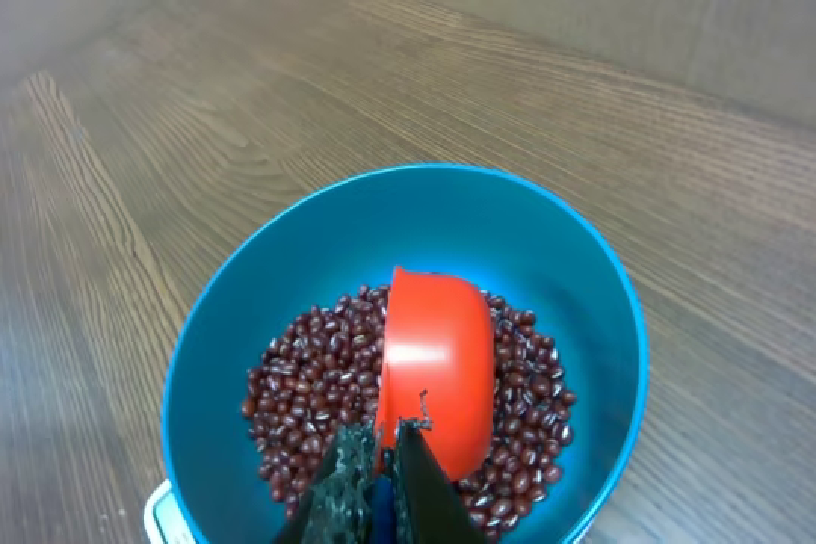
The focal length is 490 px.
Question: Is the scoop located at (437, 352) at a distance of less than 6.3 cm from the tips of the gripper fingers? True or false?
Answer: true

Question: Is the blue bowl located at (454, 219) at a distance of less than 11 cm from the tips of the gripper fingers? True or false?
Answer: false

